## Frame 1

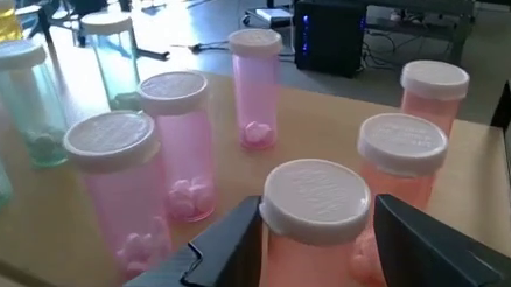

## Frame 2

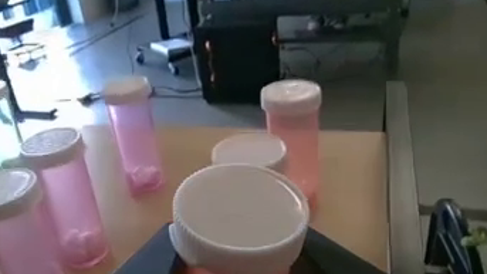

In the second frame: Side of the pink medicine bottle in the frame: left.
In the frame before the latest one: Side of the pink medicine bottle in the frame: left.
